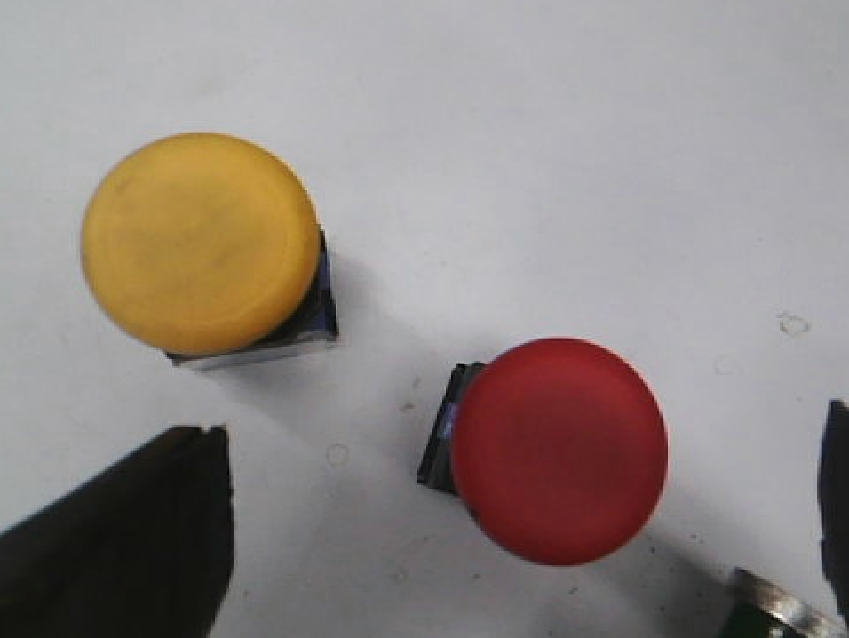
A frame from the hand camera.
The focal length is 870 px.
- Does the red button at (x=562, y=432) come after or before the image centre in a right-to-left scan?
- before
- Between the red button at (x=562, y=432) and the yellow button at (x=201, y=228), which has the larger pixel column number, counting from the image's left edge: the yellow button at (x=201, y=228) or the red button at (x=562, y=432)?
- the red button
